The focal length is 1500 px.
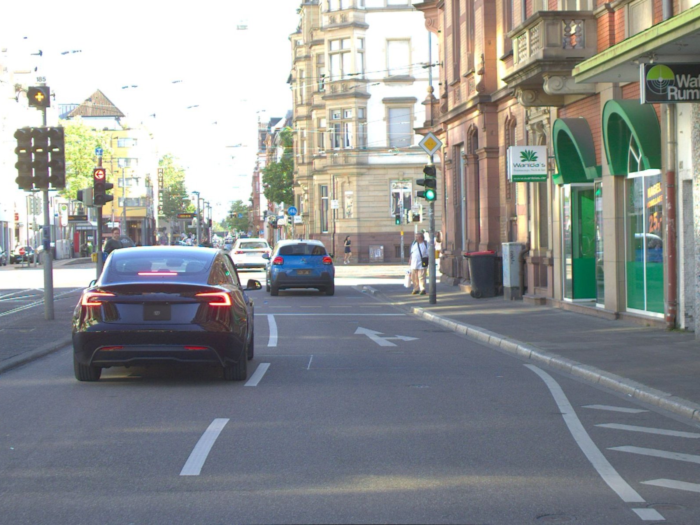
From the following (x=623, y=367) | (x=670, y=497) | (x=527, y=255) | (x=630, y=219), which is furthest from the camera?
(x=527, y=255)

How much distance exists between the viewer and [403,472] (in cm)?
999

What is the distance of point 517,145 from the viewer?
35.6 meters

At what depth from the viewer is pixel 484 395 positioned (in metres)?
14.8

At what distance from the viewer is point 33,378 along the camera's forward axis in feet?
54.0

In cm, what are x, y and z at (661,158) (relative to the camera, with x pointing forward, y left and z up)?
(2260, -470, 156)

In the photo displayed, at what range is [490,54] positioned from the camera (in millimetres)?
37359

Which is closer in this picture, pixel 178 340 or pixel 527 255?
pixel 178 340

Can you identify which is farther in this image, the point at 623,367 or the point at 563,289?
the point at 563,289

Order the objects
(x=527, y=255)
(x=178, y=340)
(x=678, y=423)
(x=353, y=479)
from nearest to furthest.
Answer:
(x=353, y=479)
(x=678, y=423)
(x=178, y=340)
(x=527, y=255)

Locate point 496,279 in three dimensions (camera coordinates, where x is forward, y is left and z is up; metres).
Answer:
(35.15, -3.44, -0.41)

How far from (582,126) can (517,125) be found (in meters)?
8.63

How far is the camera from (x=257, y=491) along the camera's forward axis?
361 inches

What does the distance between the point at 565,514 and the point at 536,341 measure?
12.8m

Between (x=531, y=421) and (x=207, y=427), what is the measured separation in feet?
9.01

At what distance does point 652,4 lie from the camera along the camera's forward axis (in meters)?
23.9

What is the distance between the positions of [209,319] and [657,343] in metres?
7.60

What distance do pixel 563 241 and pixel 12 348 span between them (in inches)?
544

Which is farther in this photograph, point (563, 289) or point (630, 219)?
point (563, 289)

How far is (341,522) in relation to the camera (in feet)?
26.6

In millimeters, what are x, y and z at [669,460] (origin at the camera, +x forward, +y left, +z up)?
(10444, -2227, -1371)

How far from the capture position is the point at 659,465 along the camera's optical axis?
10231 mm

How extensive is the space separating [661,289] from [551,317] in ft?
10.6
